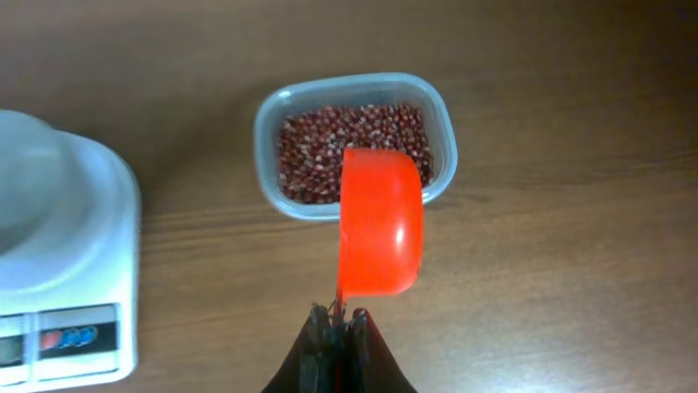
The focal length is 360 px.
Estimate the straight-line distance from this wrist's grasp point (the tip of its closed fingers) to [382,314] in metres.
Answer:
0.24

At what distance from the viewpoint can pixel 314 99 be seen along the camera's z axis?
31.2 cm

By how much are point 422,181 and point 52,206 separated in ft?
0.93

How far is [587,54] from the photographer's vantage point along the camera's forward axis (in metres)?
0.41

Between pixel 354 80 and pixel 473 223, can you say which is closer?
pixel 354 80

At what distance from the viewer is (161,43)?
400 mm

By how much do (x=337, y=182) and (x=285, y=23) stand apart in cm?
22.8

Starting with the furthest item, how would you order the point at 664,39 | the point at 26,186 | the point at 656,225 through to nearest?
the point at 664,39 → the point at 656,225 → the point at 26,186

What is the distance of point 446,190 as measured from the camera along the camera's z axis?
14.10 inches

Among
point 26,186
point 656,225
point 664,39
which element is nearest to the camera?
point 26,186

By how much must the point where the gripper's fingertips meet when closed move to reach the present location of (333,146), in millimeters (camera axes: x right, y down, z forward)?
(-11, -79, 221)

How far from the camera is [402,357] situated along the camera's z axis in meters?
0.31

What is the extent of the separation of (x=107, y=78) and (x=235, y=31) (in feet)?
0.49

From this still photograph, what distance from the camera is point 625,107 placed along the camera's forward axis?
392mm

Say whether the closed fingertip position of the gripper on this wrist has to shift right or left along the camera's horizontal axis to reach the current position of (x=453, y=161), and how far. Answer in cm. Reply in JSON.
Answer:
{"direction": "right", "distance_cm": 8.7}

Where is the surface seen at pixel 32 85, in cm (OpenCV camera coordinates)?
(-33.9, -11.9, 37.9)

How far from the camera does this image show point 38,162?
284mm

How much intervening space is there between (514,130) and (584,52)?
5.65 inches

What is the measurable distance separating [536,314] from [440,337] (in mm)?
93

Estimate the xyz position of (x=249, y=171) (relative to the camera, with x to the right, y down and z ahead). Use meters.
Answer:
(-0.098, -0.024, 0.358)

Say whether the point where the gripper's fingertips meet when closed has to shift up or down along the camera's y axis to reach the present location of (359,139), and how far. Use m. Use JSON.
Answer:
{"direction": "up", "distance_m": 0.086}

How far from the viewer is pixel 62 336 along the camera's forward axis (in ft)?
0.96

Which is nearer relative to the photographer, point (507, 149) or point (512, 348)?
point (512, 348)

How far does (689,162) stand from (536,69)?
0.612ft

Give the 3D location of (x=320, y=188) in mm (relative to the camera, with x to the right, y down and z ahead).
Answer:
(-22, -6, 303)

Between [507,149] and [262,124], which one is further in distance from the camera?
[507,149]

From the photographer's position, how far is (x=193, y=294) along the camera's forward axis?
0.32 meters
